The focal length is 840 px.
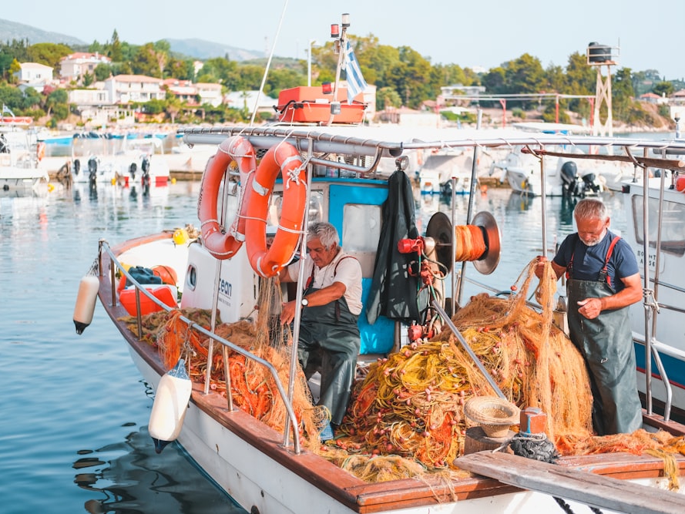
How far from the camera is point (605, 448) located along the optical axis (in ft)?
20.1

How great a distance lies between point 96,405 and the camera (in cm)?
1155

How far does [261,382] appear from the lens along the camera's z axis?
7.21 m

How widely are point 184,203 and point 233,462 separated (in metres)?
35.6

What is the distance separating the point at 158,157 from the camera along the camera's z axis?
176 feet

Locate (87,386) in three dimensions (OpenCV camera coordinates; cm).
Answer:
(-375, 190, 1236)

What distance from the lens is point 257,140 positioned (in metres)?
6.99

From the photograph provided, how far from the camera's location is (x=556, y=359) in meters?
6.46

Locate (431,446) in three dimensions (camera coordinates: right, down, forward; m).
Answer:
(0.65, 1.38, 6.15)

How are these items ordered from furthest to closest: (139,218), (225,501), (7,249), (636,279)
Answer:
1. (139,218)
2. (7,249)
3. (225,501)
4. (636,279)

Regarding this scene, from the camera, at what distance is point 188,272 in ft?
32.2

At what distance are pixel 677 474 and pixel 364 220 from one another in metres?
3.53

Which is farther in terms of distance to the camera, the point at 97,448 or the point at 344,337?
the point at 97,448

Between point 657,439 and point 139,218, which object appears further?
point 139,218

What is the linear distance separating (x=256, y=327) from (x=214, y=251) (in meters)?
0.79

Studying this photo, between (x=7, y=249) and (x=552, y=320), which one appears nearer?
(x=552, y=320)

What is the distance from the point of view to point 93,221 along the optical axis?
112 ft

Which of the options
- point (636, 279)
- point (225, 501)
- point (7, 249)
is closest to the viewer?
point (636, 279)

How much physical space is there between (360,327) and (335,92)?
7.31 ft

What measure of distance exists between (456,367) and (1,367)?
9.12 meters

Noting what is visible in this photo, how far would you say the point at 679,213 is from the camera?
34.8ft

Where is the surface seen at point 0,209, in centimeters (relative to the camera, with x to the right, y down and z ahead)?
(-1530, -210, 3754)

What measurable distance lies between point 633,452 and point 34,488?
6.14m
